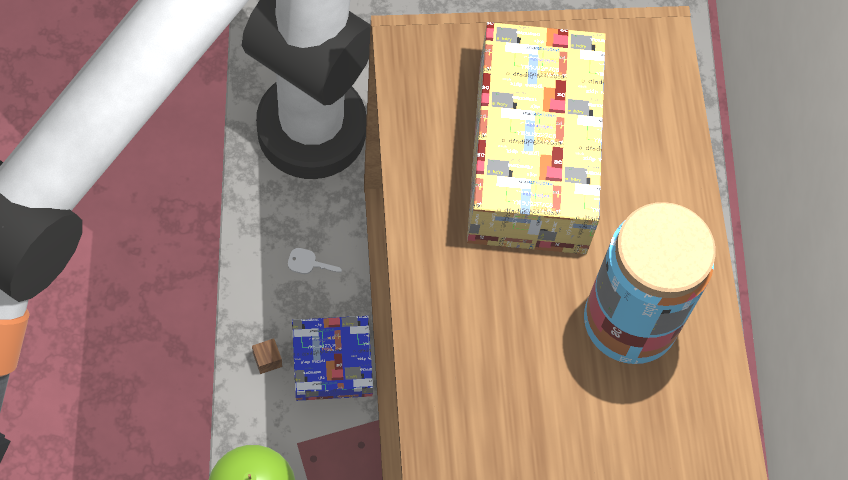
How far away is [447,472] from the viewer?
3.756 feet

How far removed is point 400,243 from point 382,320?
1.048ft

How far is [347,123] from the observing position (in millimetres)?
1592

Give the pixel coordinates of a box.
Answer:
[332,358]

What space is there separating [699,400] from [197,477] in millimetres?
1069

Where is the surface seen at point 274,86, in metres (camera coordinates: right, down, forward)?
(-0.157, -0.162, 1.606)

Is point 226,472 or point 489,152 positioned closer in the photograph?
point 489,152

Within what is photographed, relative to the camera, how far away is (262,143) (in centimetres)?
158.8

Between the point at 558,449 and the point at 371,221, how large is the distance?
480 millimetres

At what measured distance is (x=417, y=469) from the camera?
114.4 centimetres

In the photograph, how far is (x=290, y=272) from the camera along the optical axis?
5.109 ft

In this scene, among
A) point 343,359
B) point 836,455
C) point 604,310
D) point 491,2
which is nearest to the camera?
point 604,310

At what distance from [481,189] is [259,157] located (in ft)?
1.611

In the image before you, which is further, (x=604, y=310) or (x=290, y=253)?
(x=290, y=253)

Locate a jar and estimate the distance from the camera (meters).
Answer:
(649, 282), 1.058 meters

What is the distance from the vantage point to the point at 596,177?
1182 millimetres

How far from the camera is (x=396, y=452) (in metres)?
1.474

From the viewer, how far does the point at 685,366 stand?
1.190 m

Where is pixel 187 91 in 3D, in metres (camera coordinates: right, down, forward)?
(-0.362, -0.228, 2.338)
